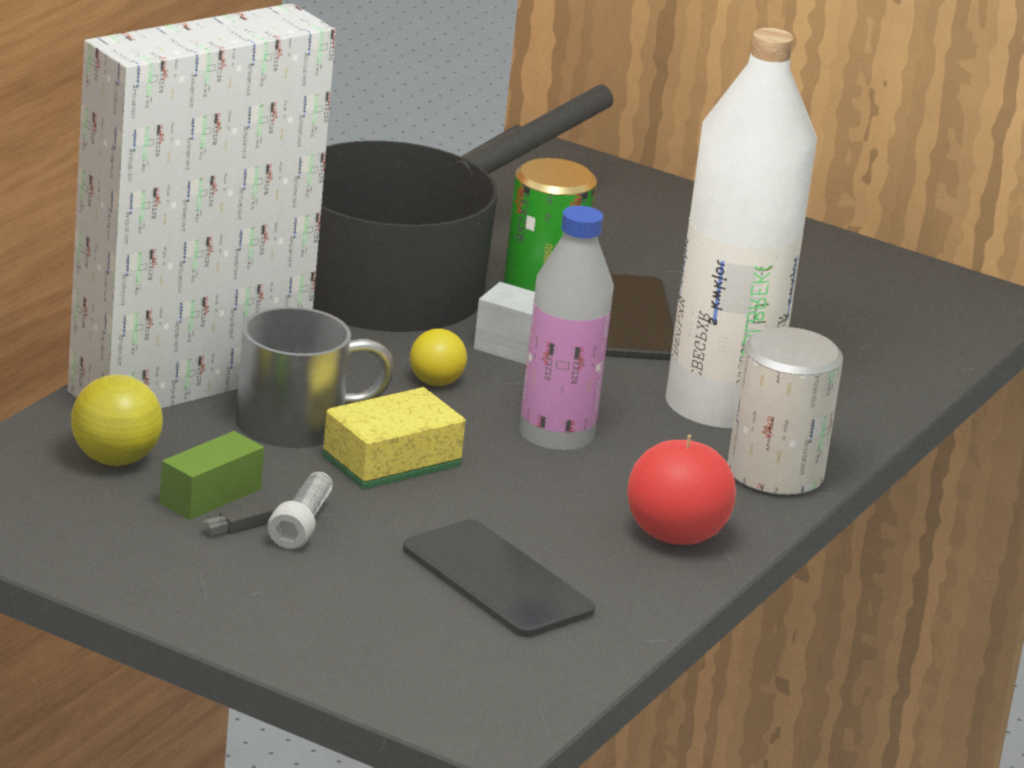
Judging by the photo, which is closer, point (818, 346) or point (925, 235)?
point (818, 346)

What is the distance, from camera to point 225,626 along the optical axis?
2.38 m

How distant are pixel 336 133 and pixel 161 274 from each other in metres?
2.87

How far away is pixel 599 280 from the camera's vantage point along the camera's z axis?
2608 millimetres

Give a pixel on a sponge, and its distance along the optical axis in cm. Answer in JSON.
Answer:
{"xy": [393, 438], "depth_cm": 256.6}

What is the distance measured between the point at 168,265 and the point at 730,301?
1.411ft

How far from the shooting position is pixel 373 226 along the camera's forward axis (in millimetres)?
2767

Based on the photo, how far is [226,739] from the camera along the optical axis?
3711 millimetres

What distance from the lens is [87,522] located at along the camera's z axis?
2489mm

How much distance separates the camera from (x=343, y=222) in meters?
2.77

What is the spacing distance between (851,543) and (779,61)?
0.71 m

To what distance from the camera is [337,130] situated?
17.904ft

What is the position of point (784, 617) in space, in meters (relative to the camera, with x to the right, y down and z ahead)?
(0.255, 0.218, 3.265)

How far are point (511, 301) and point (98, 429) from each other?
15.90 inches

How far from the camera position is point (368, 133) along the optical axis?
545.9 cm

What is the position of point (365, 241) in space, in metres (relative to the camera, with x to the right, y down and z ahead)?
(-0.116, -0.113, 2.774)

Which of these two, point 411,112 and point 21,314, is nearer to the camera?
point 21,314

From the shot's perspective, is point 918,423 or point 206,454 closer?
point 206,454

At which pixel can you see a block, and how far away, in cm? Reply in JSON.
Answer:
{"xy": [211, 475], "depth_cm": 250.6}
